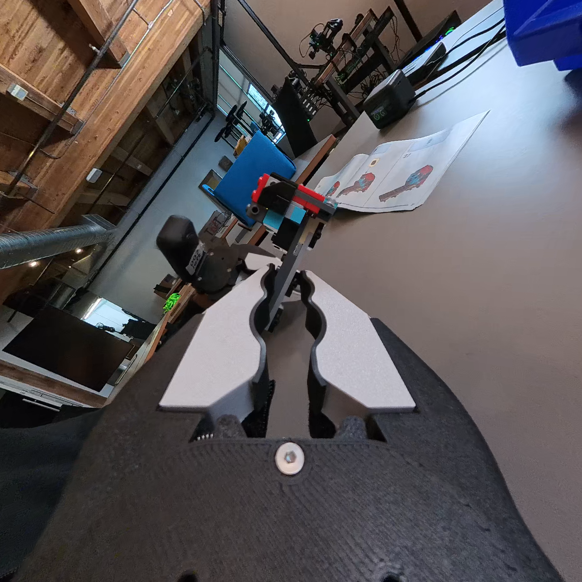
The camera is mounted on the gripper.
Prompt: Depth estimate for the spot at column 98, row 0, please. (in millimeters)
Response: Depth: 2675 mm.

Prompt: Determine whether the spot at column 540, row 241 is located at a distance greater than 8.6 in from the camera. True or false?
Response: False

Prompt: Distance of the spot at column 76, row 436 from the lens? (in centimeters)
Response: The camera is 28.6 cm from the spot at column 76, row 436.

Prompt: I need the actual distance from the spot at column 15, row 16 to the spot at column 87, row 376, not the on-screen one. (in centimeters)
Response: My estimate is 359.8 cm.

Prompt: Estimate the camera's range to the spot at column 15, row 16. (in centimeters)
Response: About 241.0 cm from the camera.

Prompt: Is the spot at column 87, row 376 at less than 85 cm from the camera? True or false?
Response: False

